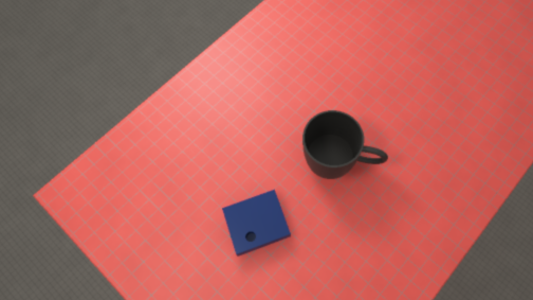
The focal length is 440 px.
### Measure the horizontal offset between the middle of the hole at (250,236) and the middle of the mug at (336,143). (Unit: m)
0.181 m

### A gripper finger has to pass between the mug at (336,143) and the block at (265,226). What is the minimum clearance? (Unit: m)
0.065 m

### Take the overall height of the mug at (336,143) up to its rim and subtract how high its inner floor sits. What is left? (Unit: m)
0.074 m

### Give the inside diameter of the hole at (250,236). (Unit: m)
0.015 m

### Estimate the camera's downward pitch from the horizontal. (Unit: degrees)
68°

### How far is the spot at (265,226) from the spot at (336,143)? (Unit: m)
0.180 m

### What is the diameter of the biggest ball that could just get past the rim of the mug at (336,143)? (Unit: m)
0.086 m

